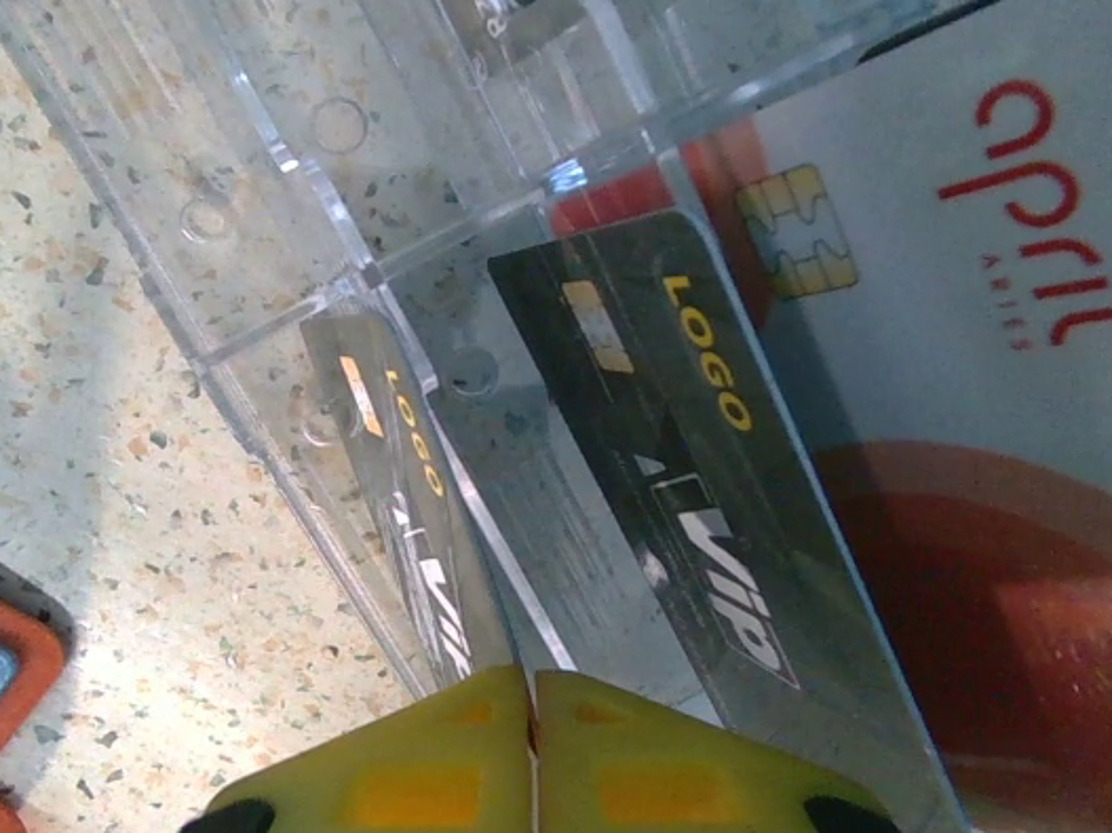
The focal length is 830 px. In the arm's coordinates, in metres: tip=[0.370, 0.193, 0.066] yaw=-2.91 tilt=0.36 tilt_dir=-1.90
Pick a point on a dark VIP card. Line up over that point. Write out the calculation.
Dark VIP card: pixel (395, 496)
Where the gripper would land: (474, 561)
Error right in the image ≈ -0.013 m
Error up in the image ≈ 0.014 m
Image right, in the arm's axes = (cos(yaw), sin(yaw)) = (cos(-2.91), sin(-2.91)) = (-0.973, -0.230)
Image up, in the arm's axes = (-sin(yaw), cos(yaw)) = (0.230, -0.973)
Move = error right · image right + error up · image up = -0.013 · (-0.973, -0.230) + 0.014 · (0.230, -0.973) = (0.016, -0.011) m
Goal = tip + move = (0.370, 0.193) + (0.016, -0.011) = (0.386, 0.182) m
Length of the move = √(0.016² + (-0.011)²) = 0.019 m
Lined up to begin with (within 0.02 m)? 0.019 < 0.02, so yes
